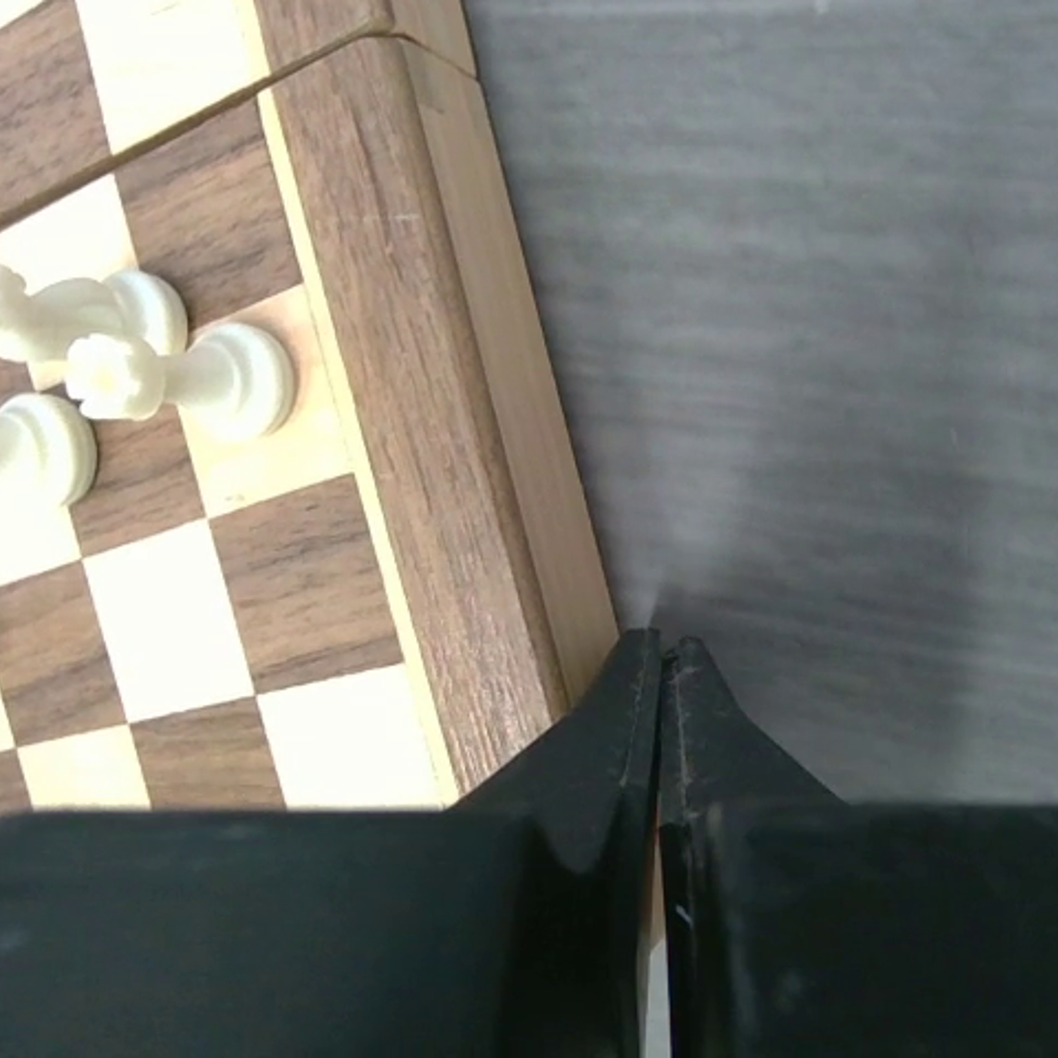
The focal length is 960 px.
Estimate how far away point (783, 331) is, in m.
0.143
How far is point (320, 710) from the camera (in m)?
0.144
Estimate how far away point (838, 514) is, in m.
0.143
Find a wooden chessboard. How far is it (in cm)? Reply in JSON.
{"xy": [298, 627], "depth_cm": 14.3}
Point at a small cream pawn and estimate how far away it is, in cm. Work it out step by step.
Location: (228, 380)
Edges: (70, 356), (292, 390)
Apparent size = √((292 − 70)² + (390 − 356)²) = 225 px
Physical size ≈ 3.1 cm
Distance = focal length × physical size / apparent size = 960 × 3.1 / 225 = 13.2 cm
